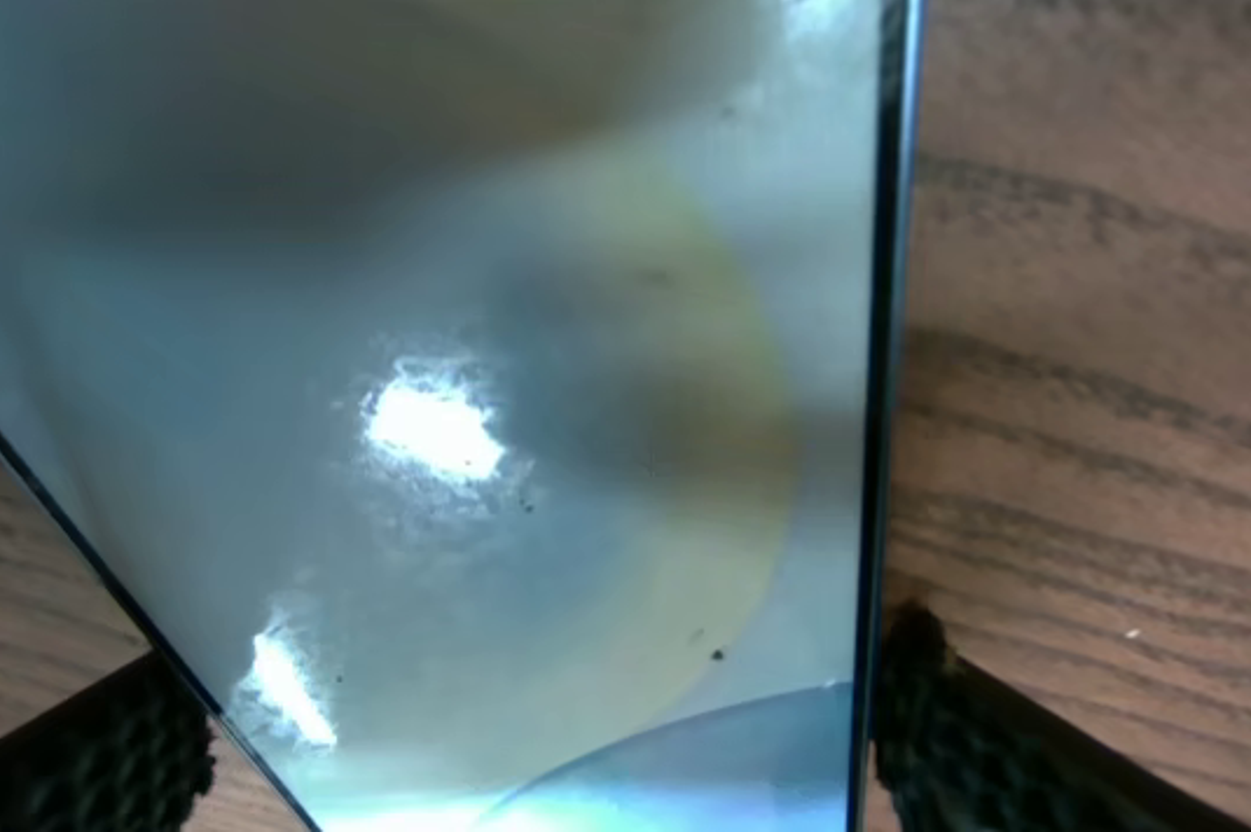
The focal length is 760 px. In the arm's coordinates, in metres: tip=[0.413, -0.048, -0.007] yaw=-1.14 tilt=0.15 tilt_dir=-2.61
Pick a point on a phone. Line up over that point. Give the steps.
Phone: at (384, 281)
Spot straight below the gripper: (511, 681)
Error right in the picture: about -0.010 m
Error up in the picture: about 0.055 m
Picture right, in the arm's axes = (cos(yaw), sin(yaw)) = (cos(-1.14), sin(-1.14)) = (0.418, -0.909)
Picture up, in the arm's axes = (-sin(yaw), cos(yaw)) = (0.909, 0.418)
Move = error right * picture right + error up * picture up = -0.010 * (0.418, -0.909) + 0.055 * (0.909, 0.418) = (0.046, 0.032) m
New position = tip + move = (0.413, -0.048) + (0.046, 0.032) = (0.459, -0.016) m
Length of the move = sqrt(0.046^2 + 0.032^2) = 0.056 m
Lined up before the move (within 0.02 m)? 0.056 >= 0.02, so no
